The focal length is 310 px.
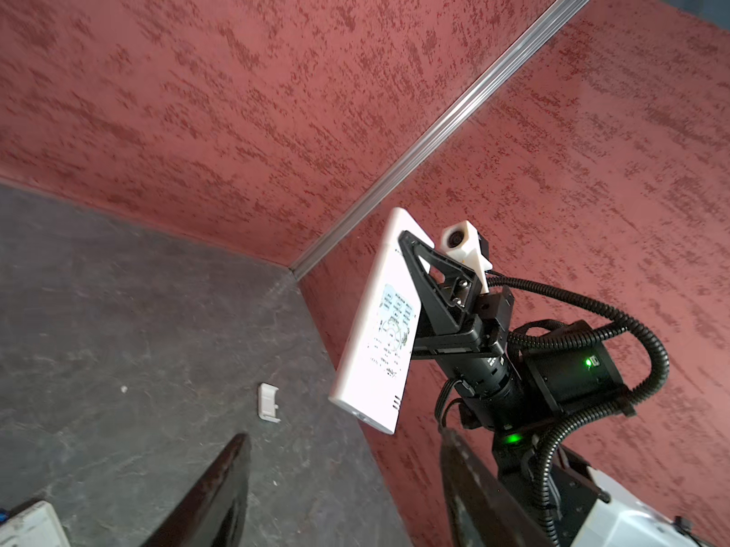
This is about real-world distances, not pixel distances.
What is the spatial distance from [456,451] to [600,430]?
63.1cm

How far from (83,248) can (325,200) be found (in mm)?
484

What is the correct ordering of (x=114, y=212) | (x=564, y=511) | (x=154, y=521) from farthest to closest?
(x=114, y=212) > (x=154, y=521) > (x=564, y=511)

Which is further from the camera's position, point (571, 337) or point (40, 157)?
point (40, 157)

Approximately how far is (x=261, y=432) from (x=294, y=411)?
0.089 metres

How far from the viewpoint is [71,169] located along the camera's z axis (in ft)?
1.391

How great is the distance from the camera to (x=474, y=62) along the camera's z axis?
26.68 inches

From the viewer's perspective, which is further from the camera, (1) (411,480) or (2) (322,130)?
(1) (411,480)

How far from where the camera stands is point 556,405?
0.901 feet

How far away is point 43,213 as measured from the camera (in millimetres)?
387

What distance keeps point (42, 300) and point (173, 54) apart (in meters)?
0.326

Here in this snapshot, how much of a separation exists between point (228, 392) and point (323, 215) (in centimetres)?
47.5

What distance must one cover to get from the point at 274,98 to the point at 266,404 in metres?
0.472

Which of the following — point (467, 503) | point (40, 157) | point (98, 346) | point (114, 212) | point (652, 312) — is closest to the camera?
point (467, 503)

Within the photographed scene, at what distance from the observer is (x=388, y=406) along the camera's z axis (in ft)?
0.651

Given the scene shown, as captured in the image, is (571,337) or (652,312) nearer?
(571,337)

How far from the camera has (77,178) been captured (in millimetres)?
437

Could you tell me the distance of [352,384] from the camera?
0.184 metres

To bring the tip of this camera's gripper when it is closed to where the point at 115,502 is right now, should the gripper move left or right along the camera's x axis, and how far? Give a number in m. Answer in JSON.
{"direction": "left", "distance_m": 0.235}

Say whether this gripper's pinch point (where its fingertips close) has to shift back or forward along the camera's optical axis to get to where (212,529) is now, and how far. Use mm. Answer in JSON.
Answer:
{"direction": "back", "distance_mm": 28}

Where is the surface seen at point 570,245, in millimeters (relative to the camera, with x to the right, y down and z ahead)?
(390, -51, 615)

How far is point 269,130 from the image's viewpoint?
539mm

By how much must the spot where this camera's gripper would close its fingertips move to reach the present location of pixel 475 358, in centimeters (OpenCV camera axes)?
(9.4, 1.3, 15.7)

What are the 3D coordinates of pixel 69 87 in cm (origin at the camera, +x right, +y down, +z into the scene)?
(-36.8, -21.6, 35.7)

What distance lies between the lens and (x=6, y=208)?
35.5 cm

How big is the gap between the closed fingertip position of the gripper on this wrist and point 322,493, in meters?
0.486

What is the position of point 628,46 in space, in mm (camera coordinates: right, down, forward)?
(505, -410, 627)
